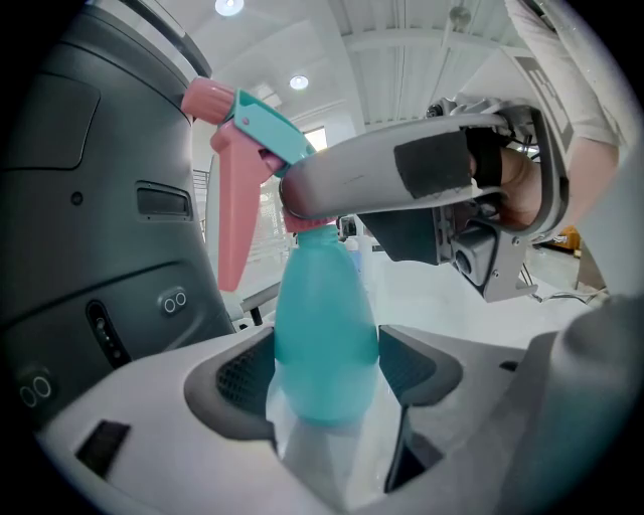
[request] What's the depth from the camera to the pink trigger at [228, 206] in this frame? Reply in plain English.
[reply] About 5.3 centimeters from the camera.
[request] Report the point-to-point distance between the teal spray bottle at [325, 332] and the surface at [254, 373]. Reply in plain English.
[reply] approx 4.3 centimeters
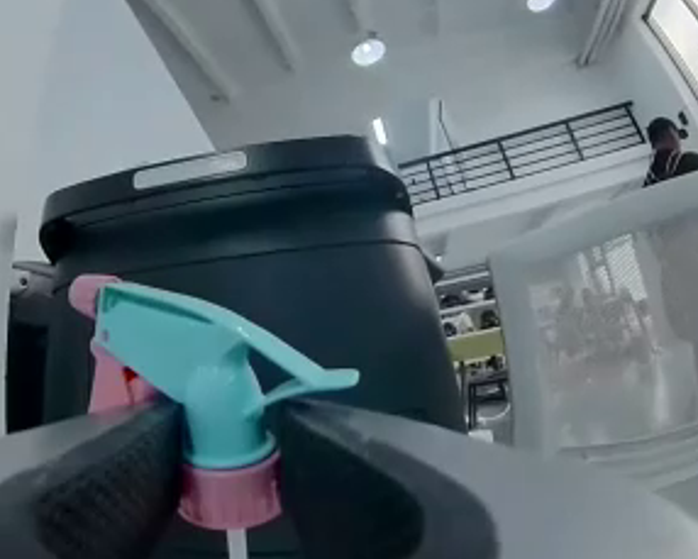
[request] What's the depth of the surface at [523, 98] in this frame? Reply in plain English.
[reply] About 545.3 centimeters from the camera.
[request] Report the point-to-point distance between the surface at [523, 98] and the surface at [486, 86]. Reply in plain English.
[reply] approx 60.1 centimeters
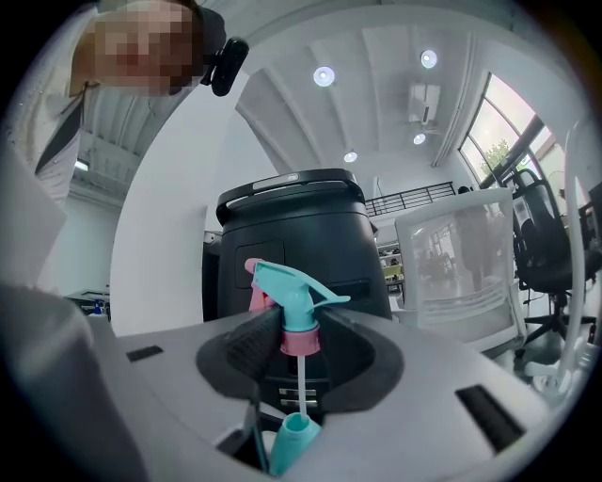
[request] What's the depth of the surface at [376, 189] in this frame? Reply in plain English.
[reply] About 558.0 centimeters from the camera.
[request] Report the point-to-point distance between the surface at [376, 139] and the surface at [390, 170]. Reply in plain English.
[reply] approx 137.9 centimeters
